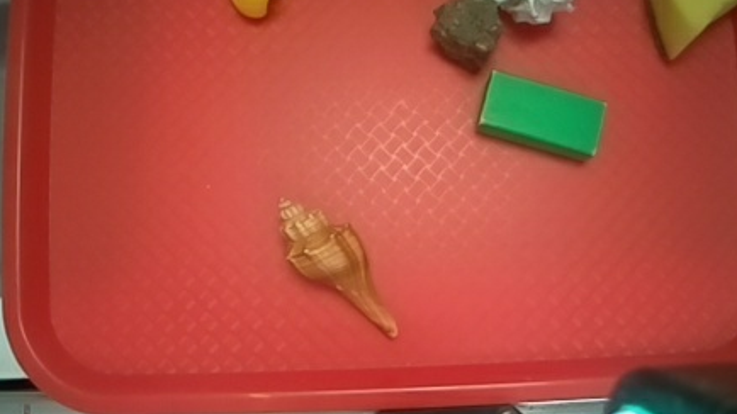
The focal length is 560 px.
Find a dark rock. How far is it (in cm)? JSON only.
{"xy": [469, 29], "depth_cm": 27.2}
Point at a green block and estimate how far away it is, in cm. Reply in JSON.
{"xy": [540, 116], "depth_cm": 28.0}
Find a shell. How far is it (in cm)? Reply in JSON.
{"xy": [333, 262], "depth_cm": 27.1}
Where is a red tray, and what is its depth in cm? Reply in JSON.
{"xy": [75, 352], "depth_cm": 27.8}
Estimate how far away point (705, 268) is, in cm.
29.0
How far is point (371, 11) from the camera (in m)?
0.293
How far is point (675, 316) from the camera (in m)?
0.288
